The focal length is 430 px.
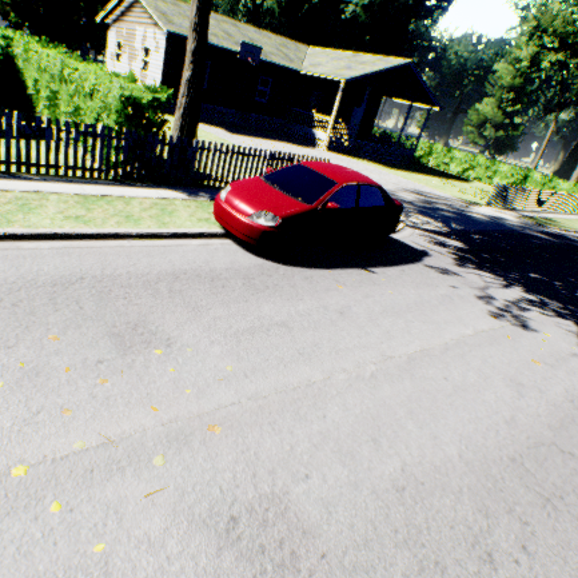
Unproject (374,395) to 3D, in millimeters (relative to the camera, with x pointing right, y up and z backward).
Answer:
(992, -1267, -5168)

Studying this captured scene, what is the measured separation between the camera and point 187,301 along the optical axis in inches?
236

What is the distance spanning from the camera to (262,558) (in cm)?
301

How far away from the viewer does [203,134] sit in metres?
22.3

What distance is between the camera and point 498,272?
1170cm

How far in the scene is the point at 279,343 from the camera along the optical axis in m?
5.63

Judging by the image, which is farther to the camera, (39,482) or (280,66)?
(280,66)

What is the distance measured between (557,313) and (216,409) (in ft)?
28.7

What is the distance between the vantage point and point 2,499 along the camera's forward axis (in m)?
2.81

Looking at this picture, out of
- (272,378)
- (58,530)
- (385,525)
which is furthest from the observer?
(272,378)

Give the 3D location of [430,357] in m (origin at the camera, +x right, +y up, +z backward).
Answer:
(2.04, -1.00, -6.44)

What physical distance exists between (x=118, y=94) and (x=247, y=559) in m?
10.1

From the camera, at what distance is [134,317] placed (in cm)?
526

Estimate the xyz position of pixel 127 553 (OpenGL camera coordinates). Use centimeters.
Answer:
(-108, -175, -276)

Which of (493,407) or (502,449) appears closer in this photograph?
(502,449)

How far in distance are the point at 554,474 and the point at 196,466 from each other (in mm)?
3833

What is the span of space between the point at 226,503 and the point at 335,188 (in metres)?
6.90

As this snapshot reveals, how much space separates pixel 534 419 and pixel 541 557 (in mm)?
2229

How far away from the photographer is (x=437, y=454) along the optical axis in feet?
14.9

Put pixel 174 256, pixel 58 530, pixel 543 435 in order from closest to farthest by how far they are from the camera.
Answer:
pixel 58 530 → pixel 543 435 → pixel 174 256

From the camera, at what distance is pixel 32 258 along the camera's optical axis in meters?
5.92

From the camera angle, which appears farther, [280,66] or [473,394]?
[280,66]

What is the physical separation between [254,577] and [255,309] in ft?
12.6
